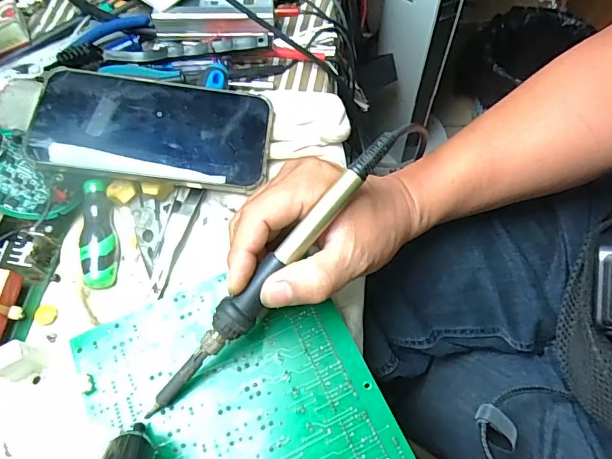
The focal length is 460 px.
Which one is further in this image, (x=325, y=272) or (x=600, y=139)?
(x=600, y=139)

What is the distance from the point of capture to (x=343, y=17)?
472 millimetres

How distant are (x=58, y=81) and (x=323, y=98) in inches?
7.74

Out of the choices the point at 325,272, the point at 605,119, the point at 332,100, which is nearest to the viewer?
the point at 325,272

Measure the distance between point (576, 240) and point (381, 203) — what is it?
20.1 cm

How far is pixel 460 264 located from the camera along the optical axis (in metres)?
0.370

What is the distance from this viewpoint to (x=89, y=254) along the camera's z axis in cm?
30.2

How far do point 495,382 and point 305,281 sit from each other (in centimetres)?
24.5

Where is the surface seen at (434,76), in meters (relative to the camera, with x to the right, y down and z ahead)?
(0.240, -0.284, 0.848)

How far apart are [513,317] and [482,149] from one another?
15.6 centimetres

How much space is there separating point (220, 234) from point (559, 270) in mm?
276

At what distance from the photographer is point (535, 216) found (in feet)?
1.257

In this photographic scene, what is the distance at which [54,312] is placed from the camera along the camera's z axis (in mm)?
309

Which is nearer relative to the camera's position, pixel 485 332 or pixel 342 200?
pixel 342 200

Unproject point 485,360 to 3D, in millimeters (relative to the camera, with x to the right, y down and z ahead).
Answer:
(161, 117, 408)

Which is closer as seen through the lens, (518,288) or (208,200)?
(208,200)

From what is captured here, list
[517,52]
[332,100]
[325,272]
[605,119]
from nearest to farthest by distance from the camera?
[325,272], [605,119], [332,100], [517,52]

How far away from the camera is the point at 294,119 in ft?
1.155

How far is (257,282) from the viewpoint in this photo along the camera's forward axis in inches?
9.98

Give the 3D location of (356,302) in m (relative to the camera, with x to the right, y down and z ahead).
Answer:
(0.035, 0.051, 0.318)

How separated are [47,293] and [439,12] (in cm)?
68.2

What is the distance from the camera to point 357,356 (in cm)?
28.3

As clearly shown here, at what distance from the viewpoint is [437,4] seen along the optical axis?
2.332 ft
